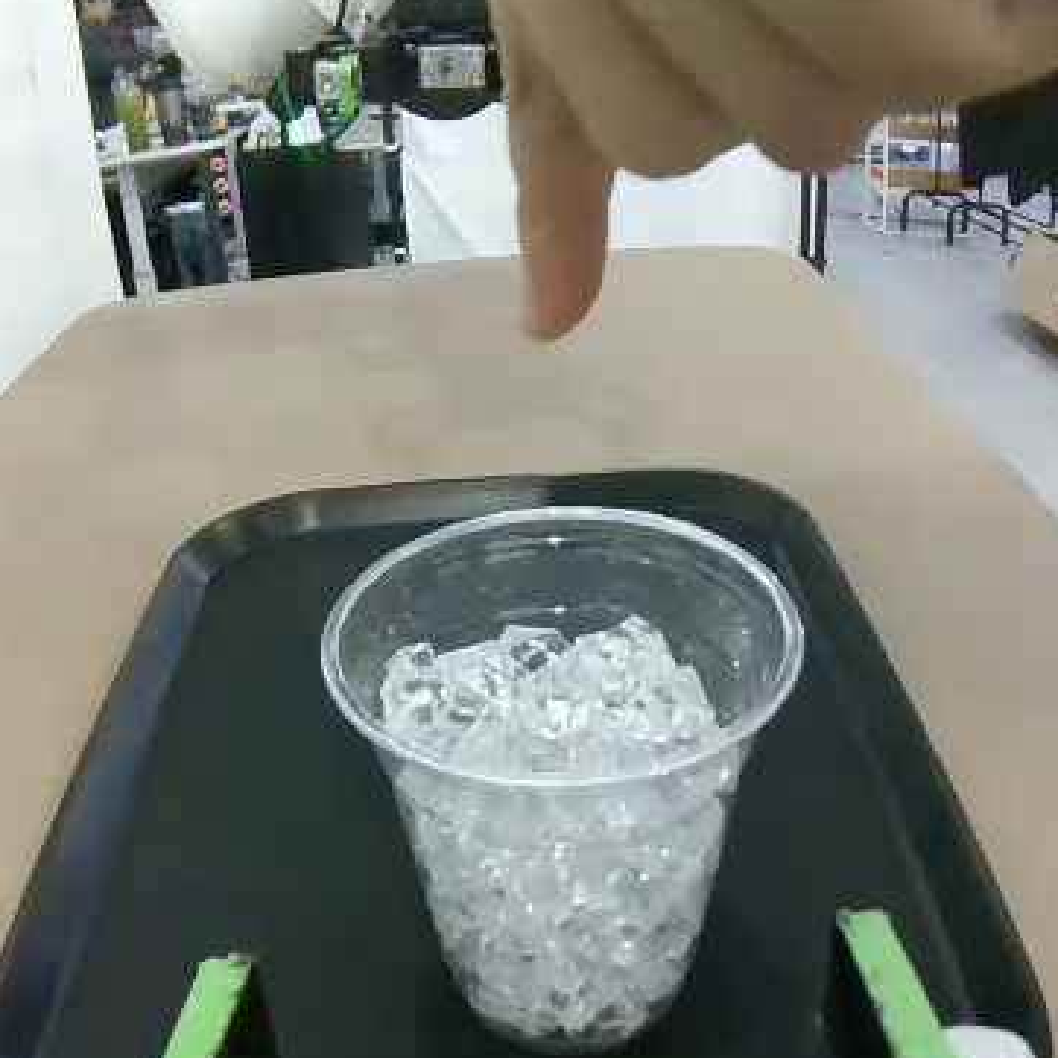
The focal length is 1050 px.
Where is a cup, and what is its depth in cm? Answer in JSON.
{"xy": [562, 676], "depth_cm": 21.5}
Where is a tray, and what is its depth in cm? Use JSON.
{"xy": [223, 822], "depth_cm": 31.2}
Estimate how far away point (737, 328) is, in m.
0.645
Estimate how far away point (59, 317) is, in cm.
159.7
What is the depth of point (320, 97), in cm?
40.5
